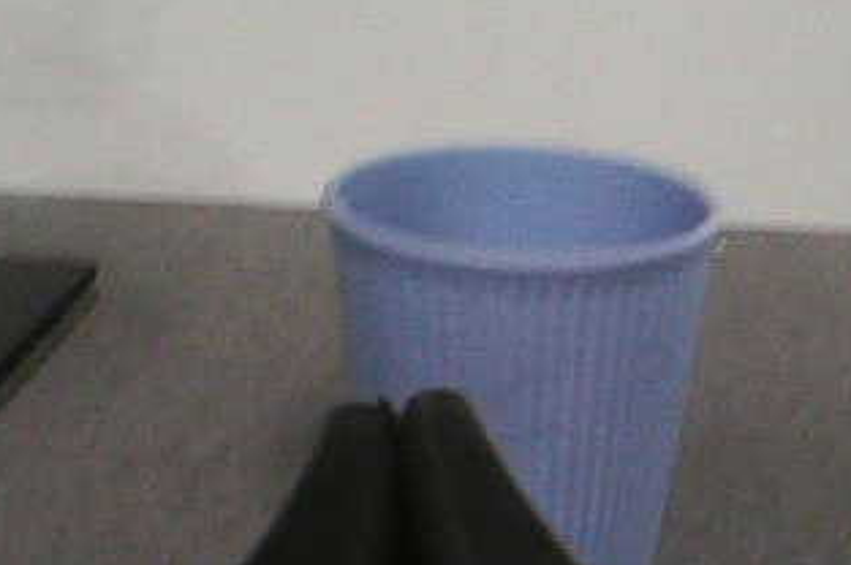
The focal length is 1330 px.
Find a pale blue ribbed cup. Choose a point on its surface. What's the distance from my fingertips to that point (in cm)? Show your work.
Where the fingertips would meet: pixel (417, 495), depth ~ 11.7 cm
Pale blue ribbed cup: pixel (528, 278), depth ~ 23.7 cm
Forward = object depth - fingertip depth = 23.7 - 11.7 = 12.0 cm
Right of the fingertips ~ 2.1 cm
Down from the fingertips ~ -0.6 cm
Straight-line distance = sqrt(forward**2 + right**2 + down**2) = sqrt(12.0**2 + 2.1**2 + (-0.6)**2) = 12.2 cm
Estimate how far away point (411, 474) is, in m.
0.097
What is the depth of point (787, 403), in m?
0.420
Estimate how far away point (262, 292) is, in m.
0.494
